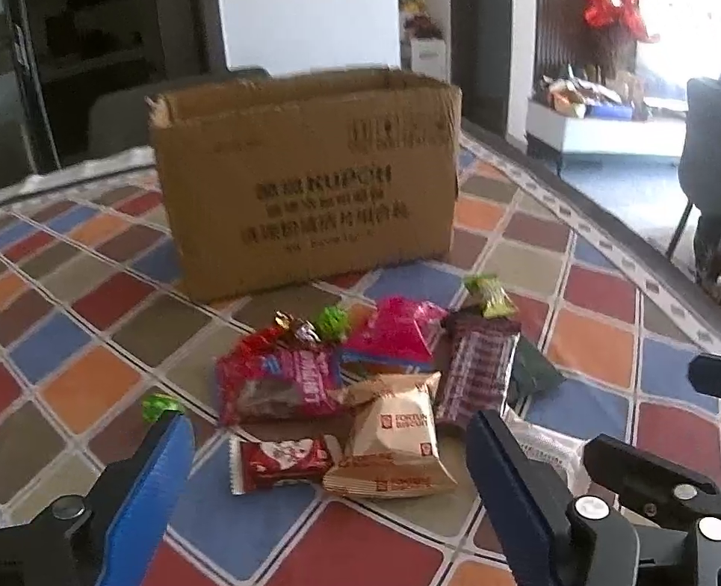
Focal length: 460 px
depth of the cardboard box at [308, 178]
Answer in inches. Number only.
13

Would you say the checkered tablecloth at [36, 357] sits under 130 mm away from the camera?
No

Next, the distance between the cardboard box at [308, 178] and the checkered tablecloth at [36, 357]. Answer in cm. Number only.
27

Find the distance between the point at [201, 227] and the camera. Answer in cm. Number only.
32

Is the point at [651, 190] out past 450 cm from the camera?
No

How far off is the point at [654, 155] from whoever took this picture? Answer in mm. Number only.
2405

